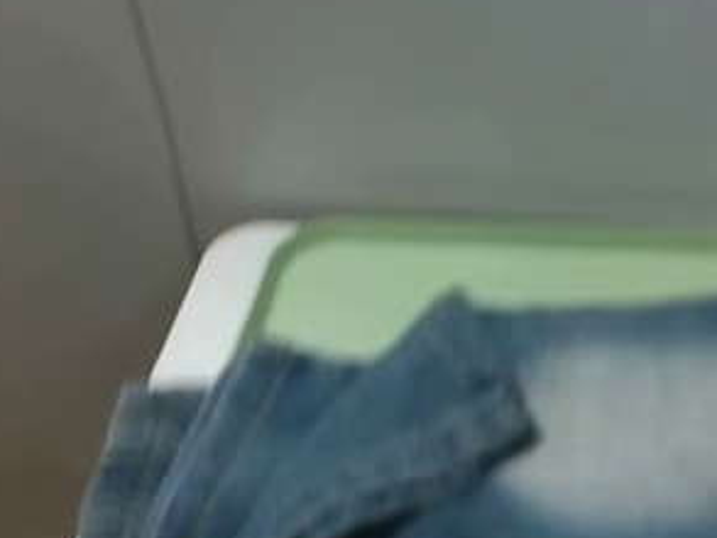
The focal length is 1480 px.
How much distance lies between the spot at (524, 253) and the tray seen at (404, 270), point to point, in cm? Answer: 6.0
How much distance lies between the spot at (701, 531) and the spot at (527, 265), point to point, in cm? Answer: 20.0
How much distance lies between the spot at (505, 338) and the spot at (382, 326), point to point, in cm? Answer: 6.7
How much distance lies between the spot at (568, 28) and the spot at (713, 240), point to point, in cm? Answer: 13.3
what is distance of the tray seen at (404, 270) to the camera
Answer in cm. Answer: 73.6
